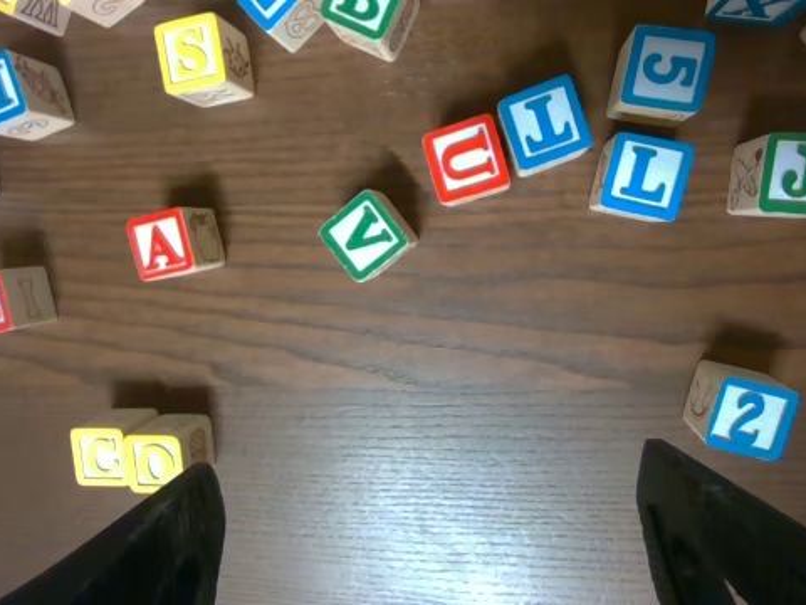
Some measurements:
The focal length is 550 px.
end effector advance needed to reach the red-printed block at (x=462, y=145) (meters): 0.156
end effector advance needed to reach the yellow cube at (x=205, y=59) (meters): 0.185
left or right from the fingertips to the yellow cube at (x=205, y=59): left
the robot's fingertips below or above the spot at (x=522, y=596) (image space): above
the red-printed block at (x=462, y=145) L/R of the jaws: right
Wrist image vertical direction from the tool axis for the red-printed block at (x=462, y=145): up
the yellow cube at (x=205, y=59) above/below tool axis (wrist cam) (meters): 0.068 up
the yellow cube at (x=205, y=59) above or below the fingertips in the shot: above
